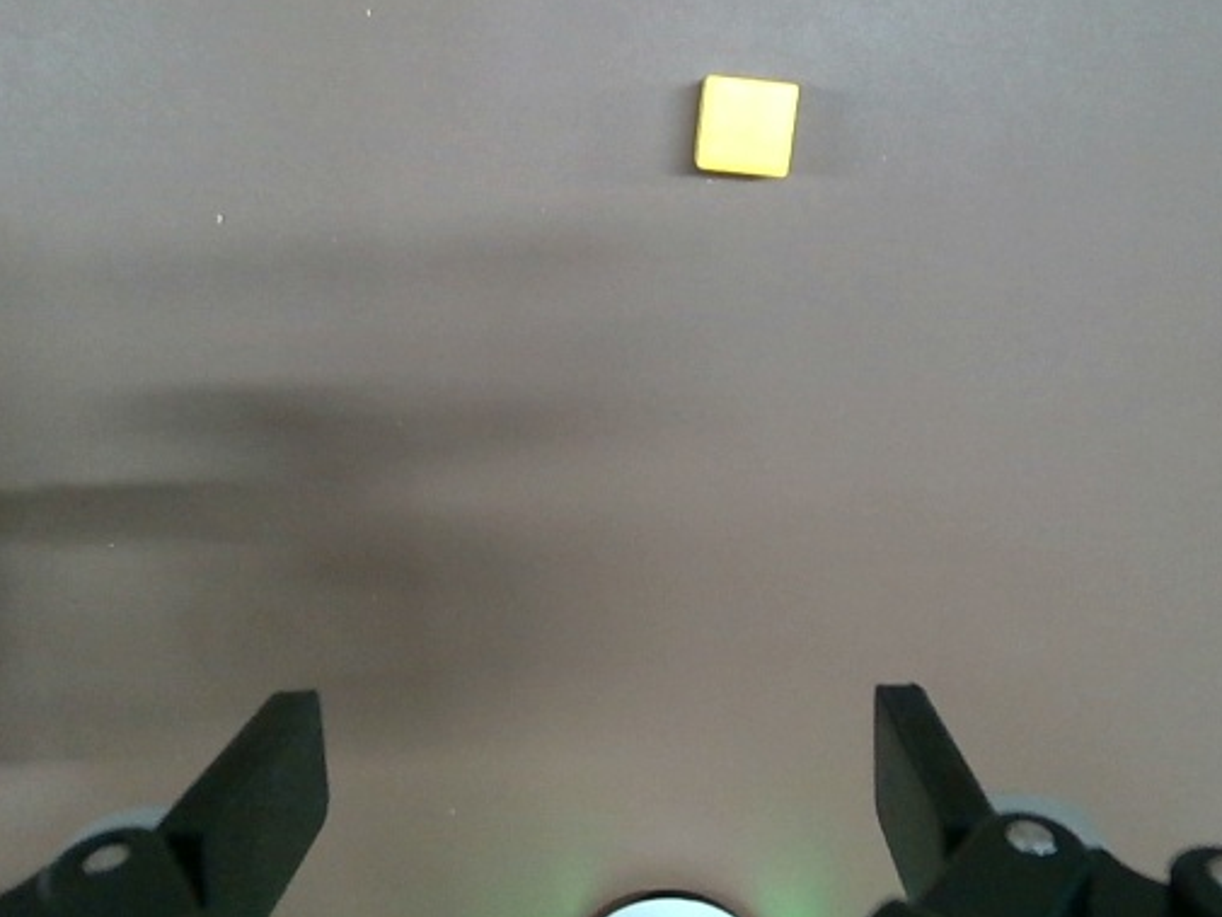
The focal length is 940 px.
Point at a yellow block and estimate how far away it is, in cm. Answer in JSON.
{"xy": [751, 129], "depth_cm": 52.1}
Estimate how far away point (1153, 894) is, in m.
0.101
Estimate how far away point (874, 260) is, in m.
0.573
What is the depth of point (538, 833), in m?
0.685
